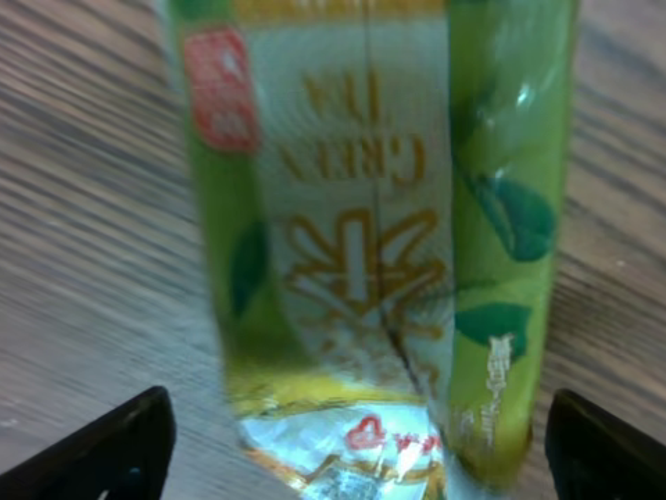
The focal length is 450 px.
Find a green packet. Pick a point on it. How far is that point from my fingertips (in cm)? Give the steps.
Where the fingertips would meet: pixel (357, 413), depth ≈ 9.5 cm
Green packet: pixel (379, 109), depth ≈ 8.7 cm
Ahead = object depth − fingertip depth = 8.7 − 9.5 = -0.8 cm
Right of the fingertips ≈ 0.4 cm
Down from the fingertips ≈ -6.2 cm
Straight-line distance = √(ahead² + right² + down²) = √((-0.8)² + 0.4² + (-6.2)²) = 6.3 cm
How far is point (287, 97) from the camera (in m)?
0.086
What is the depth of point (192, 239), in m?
0.107
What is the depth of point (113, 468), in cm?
7.2
